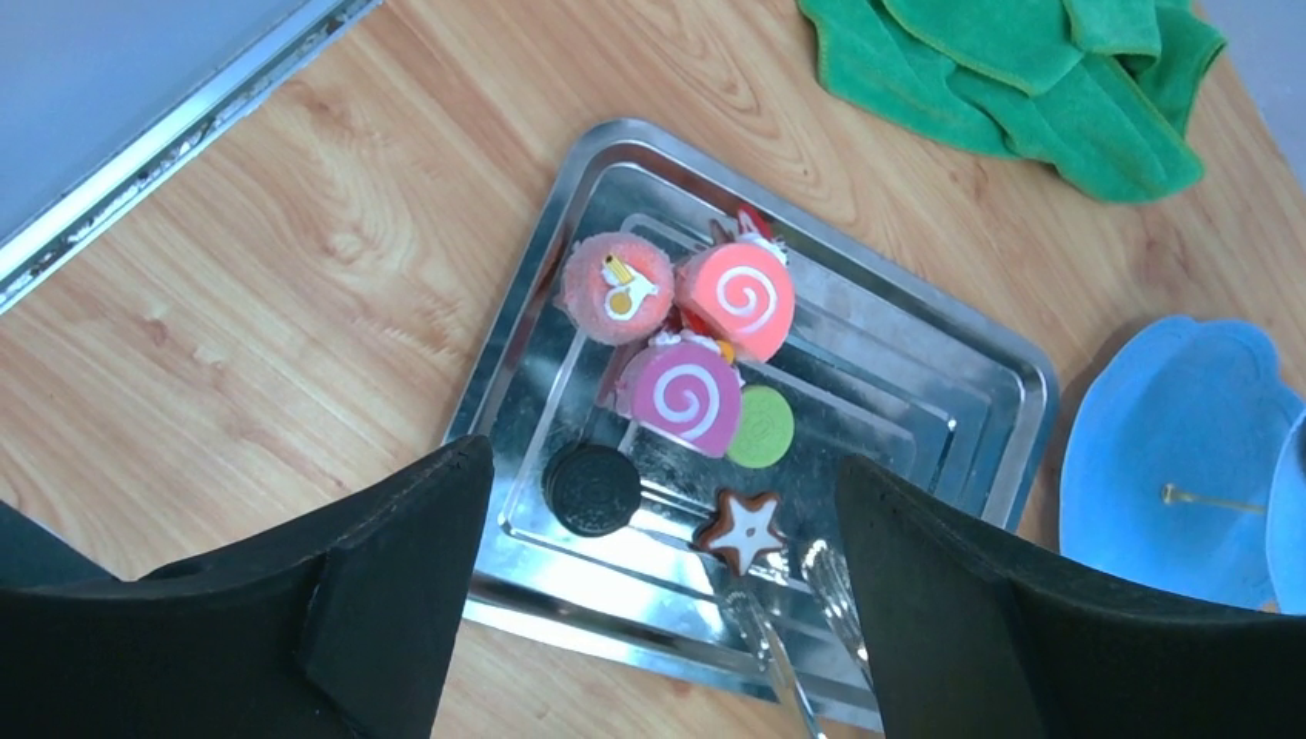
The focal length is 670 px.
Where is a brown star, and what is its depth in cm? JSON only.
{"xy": [740, 528], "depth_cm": 36.0}
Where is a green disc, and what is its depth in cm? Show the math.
Position in the image: (760, 427)
Edge pixels: (754, 468), (775, 388)
Apparent span = sqrt((775 - 754)^2 + (468 - 388)^2) = 83 px
True span ≈ 4.6 cm
Distance from the camera = focal length * true span / apparent span = 670 * 4.6 / 83 = 37.1 cm
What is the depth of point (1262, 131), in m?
0.50
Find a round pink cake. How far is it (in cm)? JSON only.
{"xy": [616, 284], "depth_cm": 30.8}
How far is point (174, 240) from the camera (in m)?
0.28
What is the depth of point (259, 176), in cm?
29.0
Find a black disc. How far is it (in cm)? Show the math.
Position in the image: (593, 490)
Edge pixels: (542, 490), (641, 490)
Apparent span = 641 - 542 = 99 px
True span ≈ 4.9 cm
Distance from the camera = focal length * true span / apparent span = 670 * 4.9 / 99 = 33.2 cm
